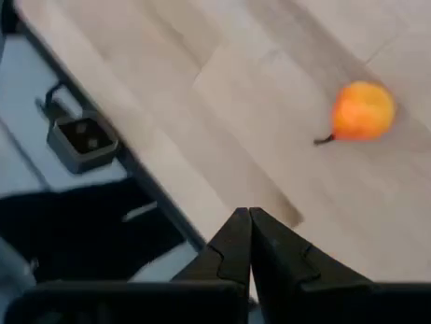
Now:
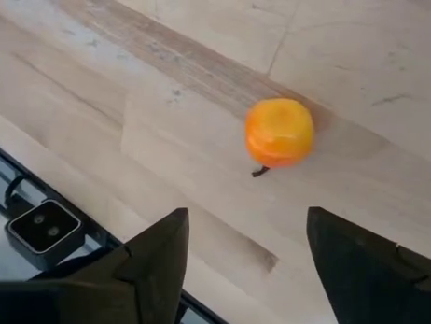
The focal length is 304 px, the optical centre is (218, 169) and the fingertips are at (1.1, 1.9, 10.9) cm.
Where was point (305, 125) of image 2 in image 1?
[390, 111]
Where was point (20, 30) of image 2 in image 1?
out of view
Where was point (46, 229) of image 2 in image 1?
[87, 139]
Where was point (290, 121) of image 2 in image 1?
[381, 104]
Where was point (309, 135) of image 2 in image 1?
[389, 121]
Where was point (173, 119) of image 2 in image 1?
[259, 75]
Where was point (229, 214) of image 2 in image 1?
[274, 169]
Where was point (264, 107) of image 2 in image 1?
[361, 87]
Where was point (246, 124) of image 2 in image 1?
[334, 97]
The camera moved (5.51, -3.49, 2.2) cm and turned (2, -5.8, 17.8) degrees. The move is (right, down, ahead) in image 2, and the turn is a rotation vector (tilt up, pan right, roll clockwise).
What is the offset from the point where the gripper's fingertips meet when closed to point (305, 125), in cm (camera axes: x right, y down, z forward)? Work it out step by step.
In image 1: (390, 111)
Lens distortion: small
Without the rotation = (390, 111) rotated by (-2, 5.8, -17.8) degrees = (404, 61)
Shift in x = 404 - 305 = 99 px
Pixels from centre = 404 - 218 = 186 px
Depth = (focal length * move right - pixels from centre * move ahead) / shift = (304 * 5.51 - 186 * 2.2) / 99 = (1675.04 - 409.2) / 99 = 1265.84 / 99 = 12.8 cm
Right of the camera = (x - centre x) * depth / focal length = (305 - 218) * 12.8 / 304 = 3.7 cm
Down from the camera = (y - centre y) * depth / focal length = (125 - 169) * 12.8 / 304 = -1.9 cm
Offset = (right, down, depth) - fingertips = (3.7, -1.9, 12.8) - (1.1, 1.9, 10.9) = (2.6, -3.8, 1.9) cm
Would the fingertips close on that exact spot? no
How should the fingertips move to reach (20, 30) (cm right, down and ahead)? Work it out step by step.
In image 1: out of view, so can't triangulate
Depth: about 21.6 cm
Right of the camera: about -14.3 cm
Down from the camera: about -10.0 cm
Offset = (right, down, depth) - fingertips = (-14.3, -10.0, 21.6) - (1.1, 1.9, 10.9) = (-15.4, -11.9, 10.7) cm
Would the fingertips close on that exact spot? no
